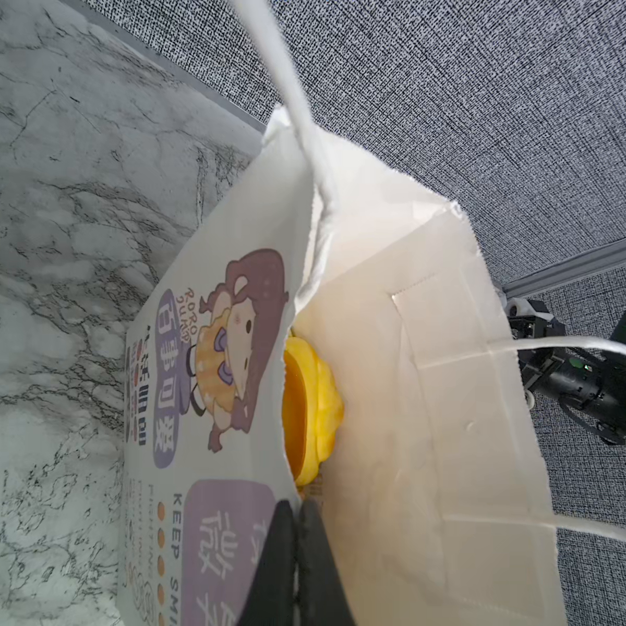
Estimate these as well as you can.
The estimated depth of the white paper bag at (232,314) from the camera is one hundred twenty-five millimetres.
To be aimed dead at the white paper bag, I should move in my camera view up.
The TCP must translate sideways to align with the white paper bag, by eighteen millimetres left.
